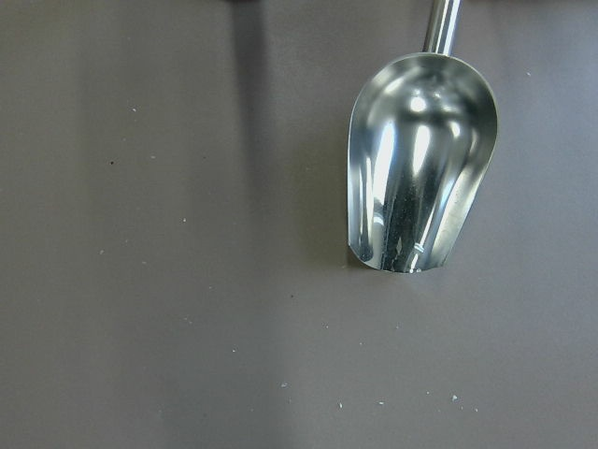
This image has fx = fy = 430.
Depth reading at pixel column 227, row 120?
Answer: 32.7 cm.
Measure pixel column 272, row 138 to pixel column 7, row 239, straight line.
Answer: 21.1 cm.
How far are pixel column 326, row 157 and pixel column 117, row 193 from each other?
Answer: 15.9 cm.
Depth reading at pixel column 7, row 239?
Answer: 32.0 cm.
